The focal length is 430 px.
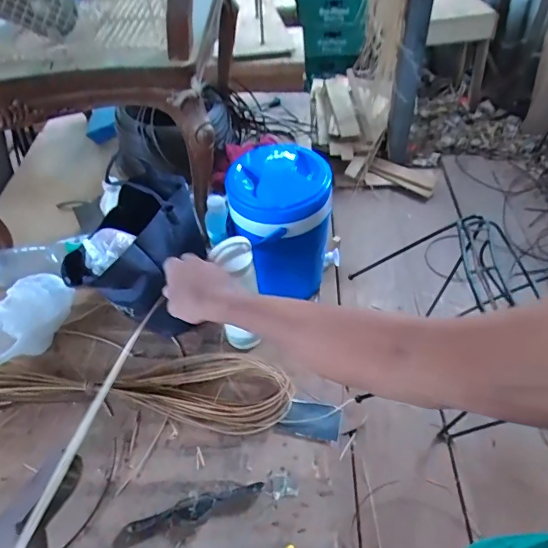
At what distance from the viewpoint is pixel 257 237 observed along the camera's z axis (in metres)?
0.691

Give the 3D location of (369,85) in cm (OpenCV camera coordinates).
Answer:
(47.0, -92.9, 212.0)

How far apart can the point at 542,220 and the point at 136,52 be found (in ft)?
6.139

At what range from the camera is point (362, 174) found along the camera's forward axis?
6.603 ft

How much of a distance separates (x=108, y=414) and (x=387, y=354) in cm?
51.5

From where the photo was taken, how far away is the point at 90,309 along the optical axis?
0.878 meters

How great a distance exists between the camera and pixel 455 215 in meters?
1.947

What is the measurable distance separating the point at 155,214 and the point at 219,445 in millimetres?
382

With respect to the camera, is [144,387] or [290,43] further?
[290,43]

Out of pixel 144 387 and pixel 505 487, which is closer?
pixel 144 387

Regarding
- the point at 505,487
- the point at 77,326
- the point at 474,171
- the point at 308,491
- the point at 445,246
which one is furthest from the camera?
the point at 474,171

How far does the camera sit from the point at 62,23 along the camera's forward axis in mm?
690

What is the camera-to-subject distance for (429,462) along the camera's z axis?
127.3cm

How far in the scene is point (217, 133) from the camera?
111.5 cm

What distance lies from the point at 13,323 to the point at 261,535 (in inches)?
21.90

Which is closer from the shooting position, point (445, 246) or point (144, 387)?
point (144, 387)

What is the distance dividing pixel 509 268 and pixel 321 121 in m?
0.996

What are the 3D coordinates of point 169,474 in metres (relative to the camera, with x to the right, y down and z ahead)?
(-0.159, 0.306, 0.658)

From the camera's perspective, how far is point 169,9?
59.4cm

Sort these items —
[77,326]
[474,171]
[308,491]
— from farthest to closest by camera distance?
[474,171], [77,326], [308,491]

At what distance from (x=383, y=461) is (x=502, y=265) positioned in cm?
91.1

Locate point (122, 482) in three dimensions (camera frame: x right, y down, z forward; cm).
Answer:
(-22.9, 31.6, 65.5)

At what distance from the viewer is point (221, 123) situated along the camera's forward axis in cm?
110.9
